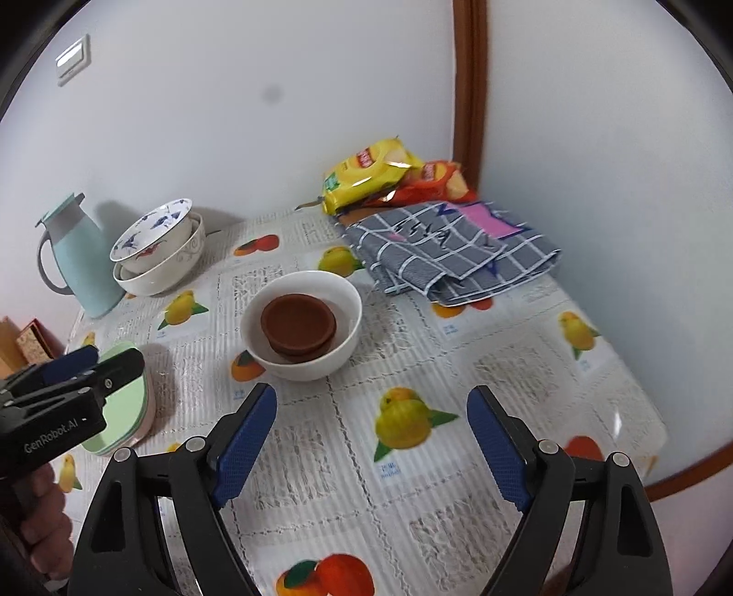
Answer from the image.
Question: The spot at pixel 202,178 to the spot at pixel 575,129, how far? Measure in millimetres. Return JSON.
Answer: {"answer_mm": 681}

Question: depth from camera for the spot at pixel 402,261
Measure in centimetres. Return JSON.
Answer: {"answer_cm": 31.1}

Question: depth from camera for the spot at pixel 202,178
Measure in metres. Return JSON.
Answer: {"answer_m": 0.433}

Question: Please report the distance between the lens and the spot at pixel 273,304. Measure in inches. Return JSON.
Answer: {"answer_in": 10.8}

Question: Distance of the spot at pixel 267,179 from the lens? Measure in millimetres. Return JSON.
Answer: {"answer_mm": 495}

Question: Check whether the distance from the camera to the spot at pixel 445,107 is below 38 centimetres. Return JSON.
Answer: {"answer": false}

